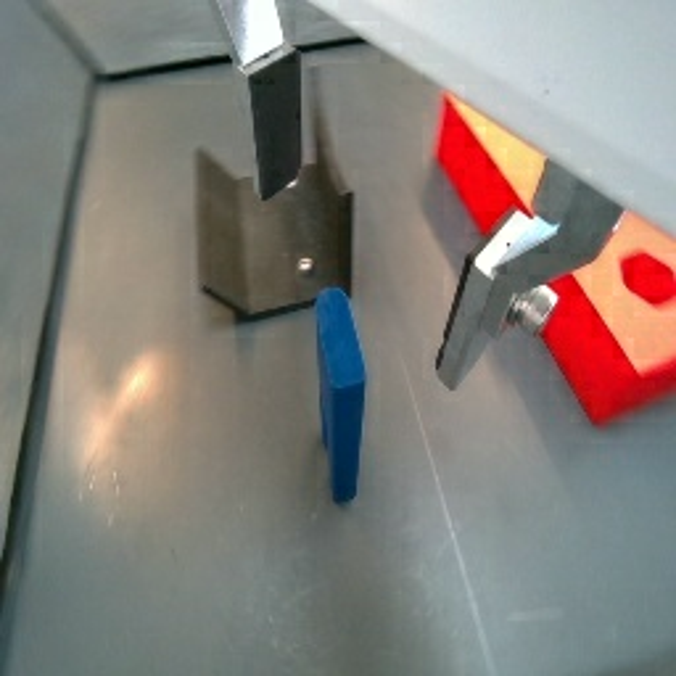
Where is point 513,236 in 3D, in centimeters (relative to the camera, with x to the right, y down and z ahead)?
(4.3, -1.8, 9.6)

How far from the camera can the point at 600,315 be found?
0.243 m

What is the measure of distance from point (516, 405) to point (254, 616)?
0.621 ft

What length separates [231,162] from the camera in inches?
15.45

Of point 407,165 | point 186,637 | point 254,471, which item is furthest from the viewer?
point 407,165

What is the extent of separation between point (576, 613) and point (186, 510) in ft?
0.726

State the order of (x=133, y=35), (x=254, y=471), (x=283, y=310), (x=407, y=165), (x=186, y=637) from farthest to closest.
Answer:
(x=133, y=35) > (x=407, y=165) > (x=283, y=310) > (x=254, y=471) > (x=186, y=637)

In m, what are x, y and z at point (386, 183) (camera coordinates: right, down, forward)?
(0.051, -0.107, 0.375)

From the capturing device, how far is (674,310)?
24.3 cm

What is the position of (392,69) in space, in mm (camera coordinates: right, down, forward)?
(70, -229, 464)

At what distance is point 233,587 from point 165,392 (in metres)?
0.111

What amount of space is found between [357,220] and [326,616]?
23.3 cm

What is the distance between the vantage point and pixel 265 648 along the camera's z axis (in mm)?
213

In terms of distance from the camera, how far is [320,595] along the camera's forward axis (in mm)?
224

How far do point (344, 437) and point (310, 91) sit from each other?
347 mm

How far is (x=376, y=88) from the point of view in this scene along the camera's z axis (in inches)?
17.56

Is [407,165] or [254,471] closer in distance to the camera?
[254,471]

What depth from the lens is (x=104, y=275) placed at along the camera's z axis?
0.331m

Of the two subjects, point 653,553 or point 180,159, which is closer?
point 653,553

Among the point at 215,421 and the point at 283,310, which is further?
the point at 283,310

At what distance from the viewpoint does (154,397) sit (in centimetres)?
28.0

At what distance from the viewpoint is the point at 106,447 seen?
0.265 m

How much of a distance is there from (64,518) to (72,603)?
1.54 inches
